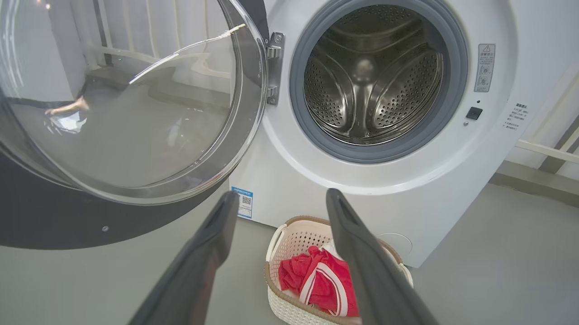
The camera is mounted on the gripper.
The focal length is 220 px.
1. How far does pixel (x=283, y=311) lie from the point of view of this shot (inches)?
~17.3 in
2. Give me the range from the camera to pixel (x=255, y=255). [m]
~0.624 m
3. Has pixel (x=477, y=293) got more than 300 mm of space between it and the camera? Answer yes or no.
yes
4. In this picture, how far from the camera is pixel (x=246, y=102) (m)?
~0.345 m
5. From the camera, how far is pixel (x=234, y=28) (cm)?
~28.0 cm
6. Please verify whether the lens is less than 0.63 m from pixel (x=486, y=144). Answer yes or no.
yes
